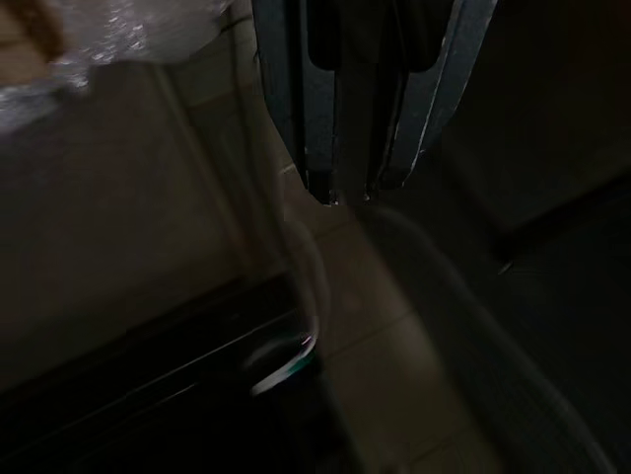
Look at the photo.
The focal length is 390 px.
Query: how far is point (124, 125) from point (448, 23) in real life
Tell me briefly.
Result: 47.9 centimeters
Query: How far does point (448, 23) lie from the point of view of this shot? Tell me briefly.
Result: Depth: 6.2 centimeters.
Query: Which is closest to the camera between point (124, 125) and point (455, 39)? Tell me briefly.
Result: Closer: point (455, 39)
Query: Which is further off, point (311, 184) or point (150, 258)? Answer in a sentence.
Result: Point (150, 258) sits farther back.
